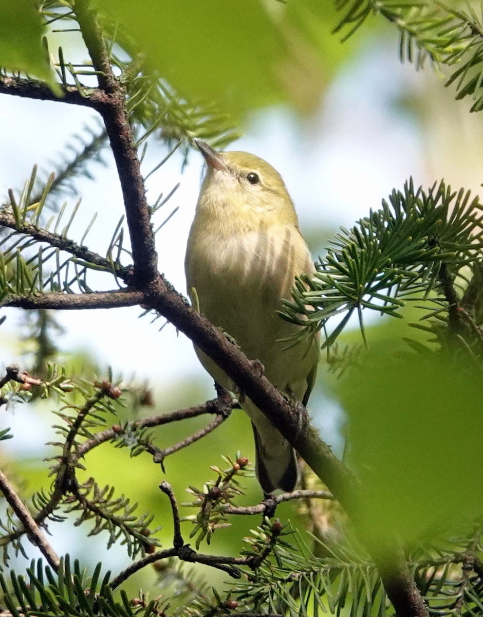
The camera depth at the warbler is 330 mm.
In camera coordinates, point <468, 212> has a depth of 253 mm.
Looking at point <273, 255> and point <463, 321>, the camera sits closer to point <463, 321>.
The z-distance from the camera to point <20, 297> is 223 mm.
Going straight from the warbler at <252, 287> to point <468, 212> covers 95 mm.
